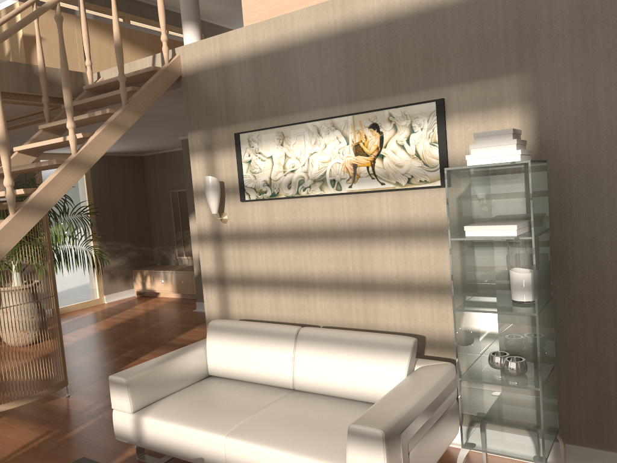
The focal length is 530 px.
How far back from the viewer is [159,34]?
6544 mm

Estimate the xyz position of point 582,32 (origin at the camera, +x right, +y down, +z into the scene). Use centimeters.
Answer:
(131, -95, 256)

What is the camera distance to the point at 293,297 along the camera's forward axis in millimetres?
3689

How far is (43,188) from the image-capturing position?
3.12m

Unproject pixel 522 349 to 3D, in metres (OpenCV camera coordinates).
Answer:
(1.04, 0.58, 2.61)

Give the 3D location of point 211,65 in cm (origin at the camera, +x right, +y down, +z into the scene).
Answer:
(-70, -120, 386)

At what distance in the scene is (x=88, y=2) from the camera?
8.52 metres

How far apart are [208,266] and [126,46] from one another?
134 inches

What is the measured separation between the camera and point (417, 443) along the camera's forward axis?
240 cm

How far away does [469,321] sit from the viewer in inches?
102

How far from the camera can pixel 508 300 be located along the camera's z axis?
2.48 metres

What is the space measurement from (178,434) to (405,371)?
1.23m

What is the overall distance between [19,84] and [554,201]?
384 centimetres

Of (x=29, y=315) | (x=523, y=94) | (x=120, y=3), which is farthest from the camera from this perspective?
(x=120, y=3)

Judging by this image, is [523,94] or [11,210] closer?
[523,94]

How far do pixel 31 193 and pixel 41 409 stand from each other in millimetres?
2026

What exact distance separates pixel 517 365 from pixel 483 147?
0.98m

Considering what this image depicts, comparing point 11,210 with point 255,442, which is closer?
point 255,442

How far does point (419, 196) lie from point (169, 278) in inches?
242

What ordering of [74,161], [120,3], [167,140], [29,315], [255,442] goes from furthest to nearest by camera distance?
[120,3], [167,140], [29,315], [74,161], [255,442]

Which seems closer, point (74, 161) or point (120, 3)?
point (74, 161)

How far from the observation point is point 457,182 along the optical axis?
2479 mm

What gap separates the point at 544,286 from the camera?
7.67ft
